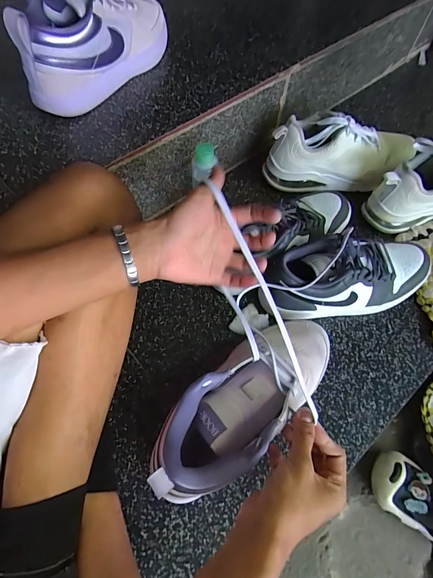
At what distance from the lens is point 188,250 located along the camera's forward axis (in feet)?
1.13

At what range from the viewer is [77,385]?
0.35m

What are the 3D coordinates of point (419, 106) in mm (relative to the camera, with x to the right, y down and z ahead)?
(498, -448, 817)

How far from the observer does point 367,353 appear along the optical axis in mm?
511

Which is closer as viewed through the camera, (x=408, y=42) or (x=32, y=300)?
(x=32, y=300)

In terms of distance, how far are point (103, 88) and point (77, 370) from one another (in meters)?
0.42

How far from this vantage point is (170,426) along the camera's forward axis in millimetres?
346

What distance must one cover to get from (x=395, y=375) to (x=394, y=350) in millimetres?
39

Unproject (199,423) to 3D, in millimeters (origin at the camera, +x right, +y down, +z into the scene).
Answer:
(-20, 153, 380)

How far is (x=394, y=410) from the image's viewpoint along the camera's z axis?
1.556 feet

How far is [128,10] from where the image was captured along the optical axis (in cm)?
49.8

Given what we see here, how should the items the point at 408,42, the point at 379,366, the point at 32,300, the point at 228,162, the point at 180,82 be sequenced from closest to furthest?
the point at 32,300
the point at 379,366
the point at 180,82
the point at 228,162
the point at 408,42

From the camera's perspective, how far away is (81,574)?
0.31m

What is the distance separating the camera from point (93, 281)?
0.32m

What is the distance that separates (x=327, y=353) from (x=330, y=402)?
7.4 cm

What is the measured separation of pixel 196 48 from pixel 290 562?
86.4 cm

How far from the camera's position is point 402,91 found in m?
0.84

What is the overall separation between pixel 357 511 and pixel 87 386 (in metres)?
0.48

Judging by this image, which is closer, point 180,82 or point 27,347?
point 27,347

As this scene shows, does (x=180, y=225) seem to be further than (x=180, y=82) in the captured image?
No

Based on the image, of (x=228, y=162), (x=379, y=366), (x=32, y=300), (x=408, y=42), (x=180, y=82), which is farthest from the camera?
(x=408, y=42)

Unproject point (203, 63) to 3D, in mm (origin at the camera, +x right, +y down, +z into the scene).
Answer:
(-22, -401, 591)

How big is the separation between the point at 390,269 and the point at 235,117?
0.36m
